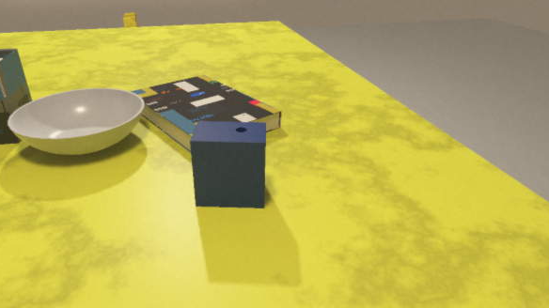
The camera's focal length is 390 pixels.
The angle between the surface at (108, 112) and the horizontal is 42 degrees.
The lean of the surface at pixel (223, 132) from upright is 90 degrees.
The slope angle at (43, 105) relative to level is 66 degrees.
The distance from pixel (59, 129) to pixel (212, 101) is 20.9 centimetres.
